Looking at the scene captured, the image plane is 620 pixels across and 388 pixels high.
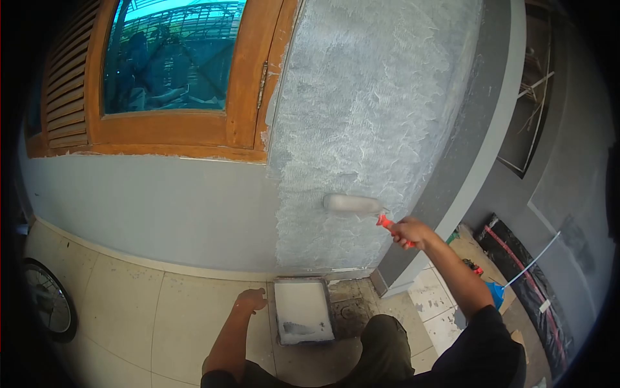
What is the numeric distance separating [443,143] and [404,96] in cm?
28.8

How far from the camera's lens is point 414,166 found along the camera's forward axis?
2.382 ft

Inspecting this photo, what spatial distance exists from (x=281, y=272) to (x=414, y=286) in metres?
0.89

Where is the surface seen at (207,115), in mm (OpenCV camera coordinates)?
(-311, -216, 464)

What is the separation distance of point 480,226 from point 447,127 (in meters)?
2.07

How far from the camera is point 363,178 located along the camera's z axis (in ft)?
2.32

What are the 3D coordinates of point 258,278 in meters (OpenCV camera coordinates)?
(-0.312, 0.442, 0.919)

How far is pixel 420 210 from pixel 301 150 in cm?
59.7

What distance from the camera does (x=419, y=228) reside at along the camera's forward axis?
1.358 feet

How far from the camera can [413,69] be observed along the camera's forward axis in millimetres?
491

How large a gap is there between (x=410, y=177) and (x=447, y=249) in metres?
0.44

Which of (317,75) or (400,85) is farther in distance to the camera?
(400,85)

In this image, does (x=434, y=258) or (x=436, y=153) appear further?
(x=436, y=153)

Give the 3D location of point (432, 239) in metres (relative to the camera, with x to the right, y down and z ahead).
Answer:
(0.258, 0.108, 0.387)

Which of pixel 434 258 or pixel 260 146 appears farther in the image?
pixel 260 146

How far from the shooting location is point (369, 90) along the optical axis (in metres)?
0.52

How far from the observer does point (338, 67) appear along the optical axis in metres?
0.47

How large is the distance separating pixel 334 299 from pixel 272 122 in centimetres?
89.9

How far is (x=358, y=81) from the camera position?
503mm

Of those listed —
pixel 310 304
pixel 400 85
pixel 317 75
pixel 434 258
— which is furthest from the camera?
pixel 310 304

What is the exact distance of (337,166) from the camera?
65.5cm

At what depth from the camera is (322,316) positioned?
825 millimetres

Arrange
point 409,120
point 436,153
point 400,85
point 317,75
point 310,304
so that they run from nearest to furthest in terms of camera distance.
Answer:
1. point 317,75
2. point 400,85
3. point 409,120
4. point 436,153
5. point 310,304
